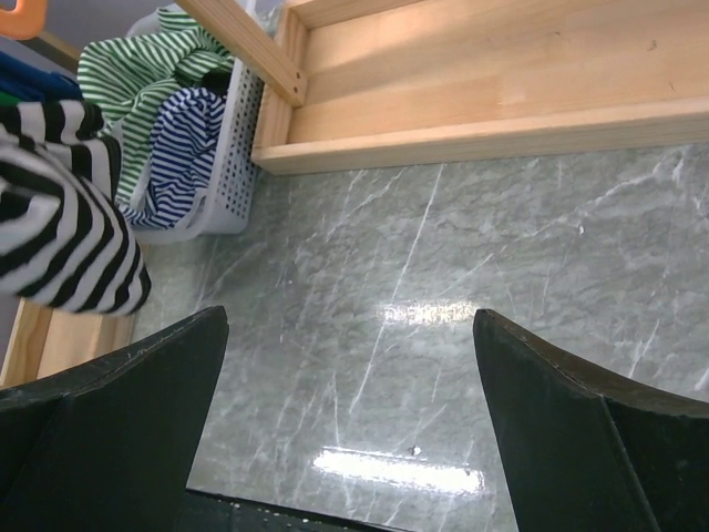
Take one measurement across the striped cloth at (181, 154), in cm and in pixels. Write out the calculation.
Actual span ≈ 17.9 cm
Endpoints: (150, 229), (208, 91)
Span in pixels = √((208 − 150)² + (229 − 91)²) = 150 px
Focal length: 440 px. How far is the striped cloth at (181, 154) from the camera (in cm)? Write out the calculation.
Distance from the camera = focal length × actual span ÷ span in pixels = 440 × 17.9 ÷ 150 = 52.5 cm
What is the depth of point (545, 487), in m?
0.091
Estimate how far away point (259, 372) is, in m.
0.534
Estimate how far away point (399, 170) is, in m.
0.508
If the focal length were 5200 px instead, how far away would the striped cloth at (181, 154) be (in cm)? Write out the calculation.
Distance from the camera = focal length × actual span ÷ span in pixels = 5200 × 17.9 ÷ 150 = 620.5 cm
